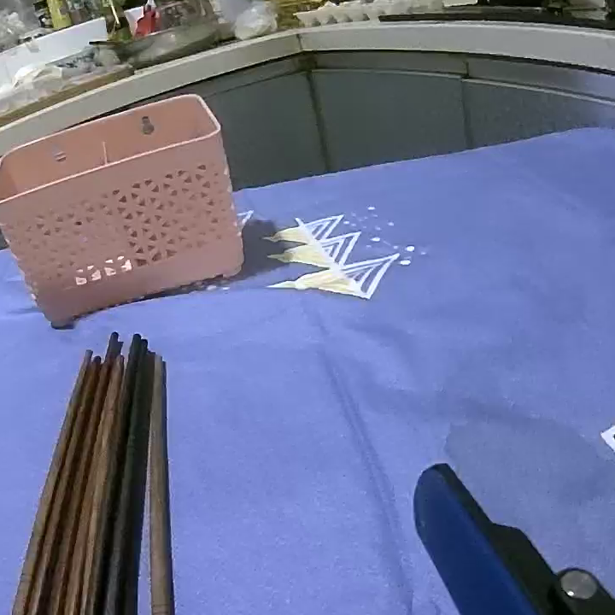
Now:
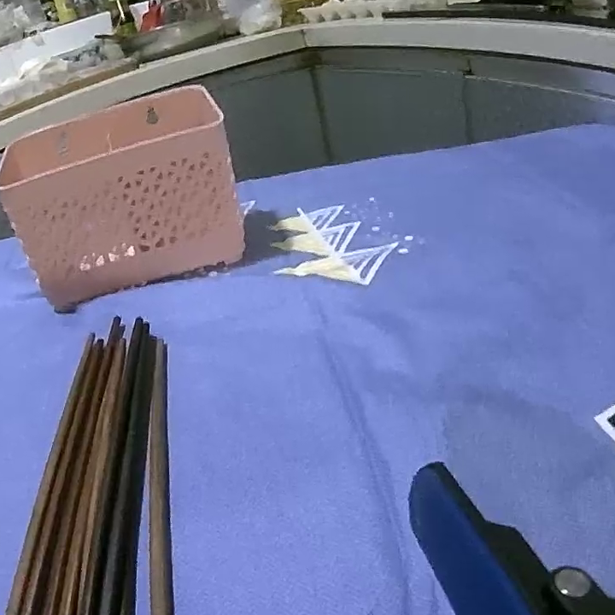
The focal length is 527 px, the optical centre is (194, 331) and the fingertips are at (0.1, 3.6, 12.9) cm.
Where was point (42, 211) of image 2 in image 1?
[36, 224]
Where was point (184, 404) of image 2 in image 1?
[182, 412]
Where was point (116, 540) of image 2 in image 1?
[117, 561]
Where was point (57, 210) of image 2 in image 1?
[52, 224]
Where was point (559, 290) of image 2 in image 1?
[560, 292]
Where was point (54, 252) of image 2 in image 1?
[49, 265]
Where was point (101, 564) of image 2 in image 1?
[102, 586]
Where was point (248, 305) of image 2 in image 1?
[247, 318]
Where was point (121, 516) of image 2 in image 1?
[122, 537]
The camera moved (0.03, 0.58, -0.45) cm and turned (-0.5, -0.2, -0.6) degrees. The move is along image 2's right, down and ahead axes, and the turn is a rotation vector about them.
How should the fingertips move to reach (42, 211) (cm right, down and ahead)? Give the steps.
Same point in image 1: (36, 224)
Lens distortion: small
Corrected for the turn = (36, 224) rotated by (0.5, 0.2, 0.6) degrees = (39, 218)
Parallax in y = 218 - 211 = 7 px, too small to triangulate
Estimated depth ≈ 34.0 cm
Right of the camera ≈ -10.3 cm
Down from the camera ≈ -8.2 cm
Offset = (right, down, depth) - fingertips = (-10.3, -8.2, 34.0) - (0.1, 3.6, 12.9) = (-10.4, -11.8, 21.1) cm
Is that point where the fingertips would close? no
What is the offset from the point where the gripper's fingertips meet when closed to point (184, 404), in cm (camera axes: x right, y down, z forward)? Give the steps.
Same point in image 1: (182, 412)
Lens distortion: too large to triangulate
Estimated depth ≈ 27.1 cm
Right of the camera = (x - centre x) · depth / focal length = (184 - 194) · 27.1 / 527 = -0.5 cm
Down from the camera = (y - centre y) · depth / focal length = (404 - 331) · 27.1 / 527 = 3.8 cm
Offset = (right, down, depth) - fingertips = (-0.5, 3.8, 27.1) - (0.1, 3.6, 12.9) = (-0.6, 0.2, 14.2) cm
Is that point where the fingertips would close? no
